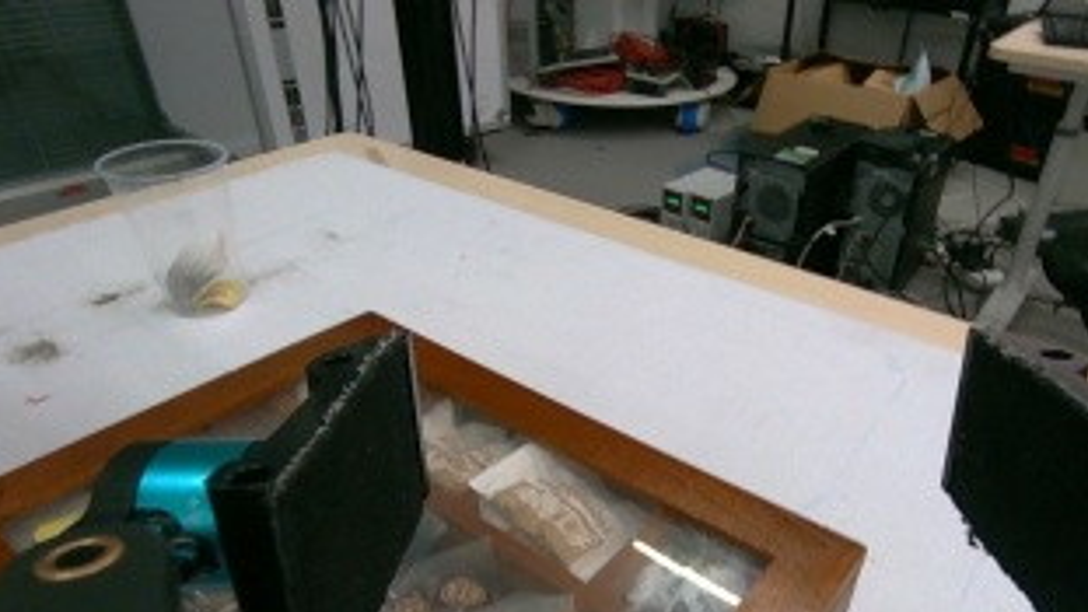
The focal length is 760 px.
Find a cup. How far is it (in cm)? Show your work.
Pixel: (166, 173)
Edges: (160, 140), (179, 314)
Span in the image = sqrt((179 - 160)**2 + (314 - 140)**2) = 175 px
Real span ~ 10.6 cm
Depth = focal length * real span / span in the image = 760 * 10.6 / 175 = 46.0 cm
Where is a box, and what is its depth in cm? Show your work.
Pixel: (823, 85)
Edges: (765, 91), (968, 98)
Span in the image = sqrt((968 - 765)**2 + (98 - 91)**2) = 203 px
Real span ~ 64.2 cm
Depth = focal length * real span / span in the image = 760 * 64.2 / 203 = 240.4 cm
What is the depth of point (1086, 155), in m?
1.590
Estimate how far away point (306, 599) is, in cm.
7.5
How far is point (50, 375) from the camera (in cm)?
42.5
